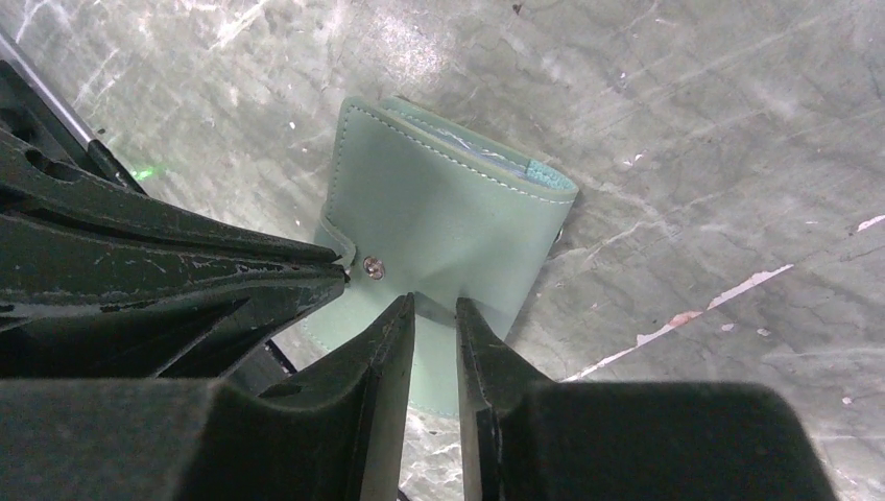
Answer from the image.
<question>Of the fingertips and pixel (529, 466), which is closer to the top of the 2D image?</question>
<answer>the fingertips</answer>
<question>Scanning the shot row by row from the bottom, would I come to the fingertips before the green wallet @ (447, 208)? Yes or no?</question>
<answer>yes</answer>
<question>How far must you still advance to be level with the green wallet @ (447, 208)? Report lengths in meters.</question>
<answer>0.016 m</answer>
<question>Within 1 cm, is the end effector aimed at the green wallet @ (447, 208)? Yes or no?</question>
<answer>no</answer>
